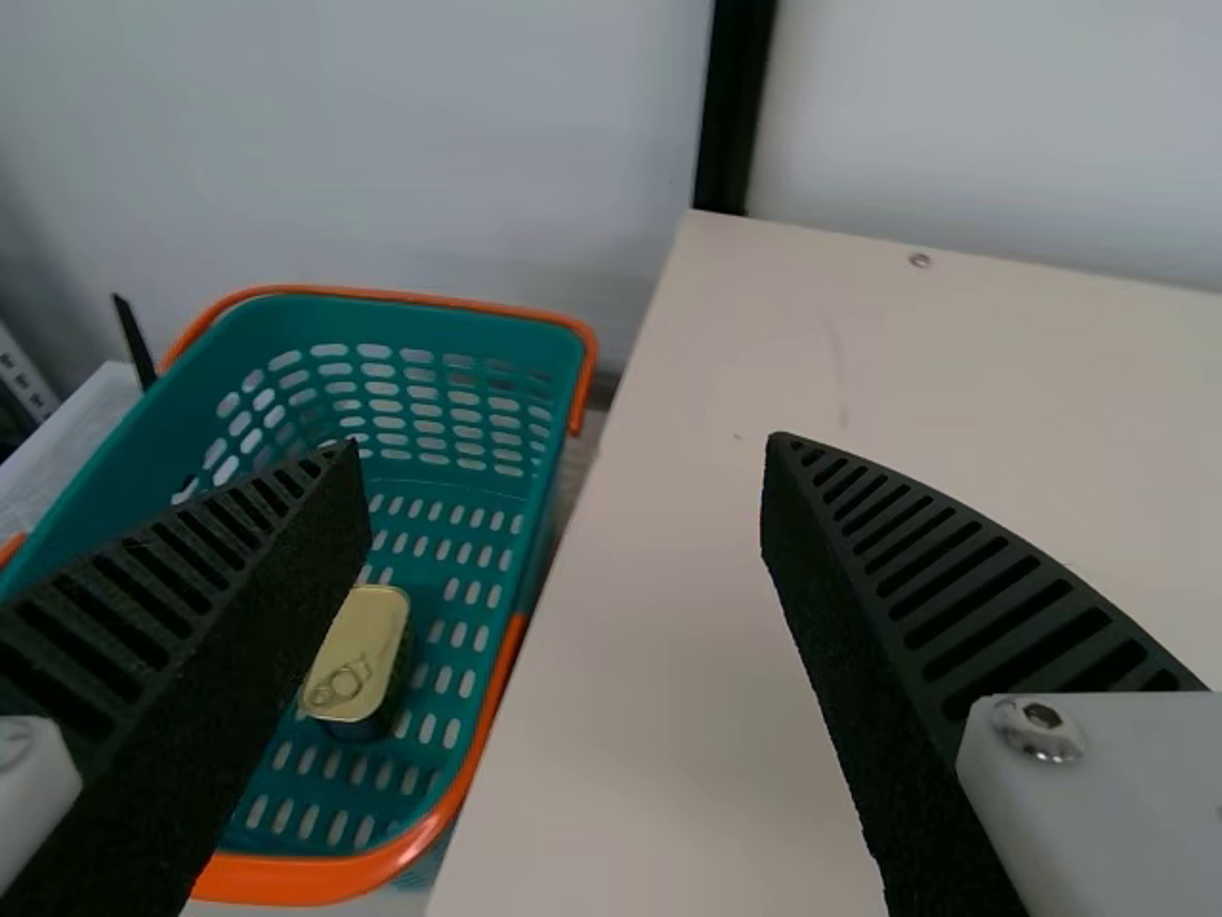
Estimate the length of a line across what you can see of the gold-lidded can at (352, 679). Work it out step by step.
Physical size ≈ 10.5 cm
Edges: (339, 737), (376, 585)
Apparent size = sqrt((376 - 339)^2 + (737 - 585)^2) = 156 px
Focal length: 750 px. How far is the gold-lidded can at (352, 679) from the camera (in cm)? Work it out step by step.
Distance from the camera = focal length * physical size / apparent size = 750 * 10.5 / 156 = 50.5 cm
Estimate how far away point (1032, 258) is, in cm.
56.0
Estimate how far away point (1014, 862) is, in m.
0.061
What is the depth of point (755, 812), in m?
0.282
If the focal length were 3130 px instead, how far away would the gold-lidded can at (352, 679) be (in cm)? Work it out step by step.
Distance from the camera = focal length * physical size / apparent size = 3130 * 10.5 / 156 = 210.7 cm
